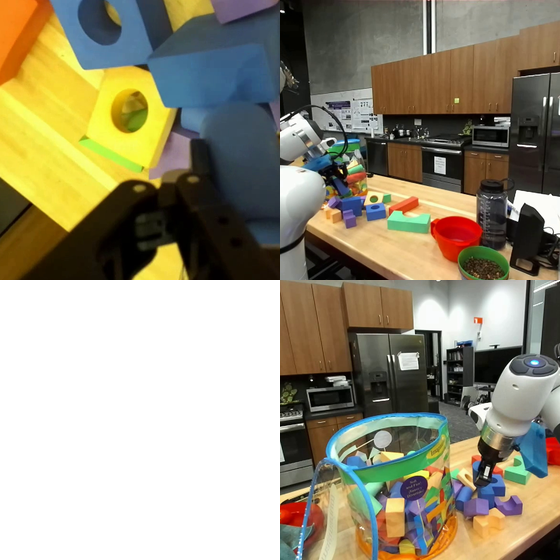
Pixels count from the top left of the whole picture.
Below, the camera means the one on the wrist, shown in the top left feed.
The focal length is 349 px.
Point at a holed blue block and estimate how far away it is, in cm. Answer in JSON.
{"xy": [130, 20], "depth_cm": 24.8}
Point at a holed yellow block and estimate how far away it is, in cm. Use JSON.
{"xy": [135, 146], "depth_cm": 28.9}
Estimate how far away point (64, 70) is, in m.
0.36
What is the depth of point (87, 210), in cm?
50.2
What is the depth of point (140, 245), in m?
0.12
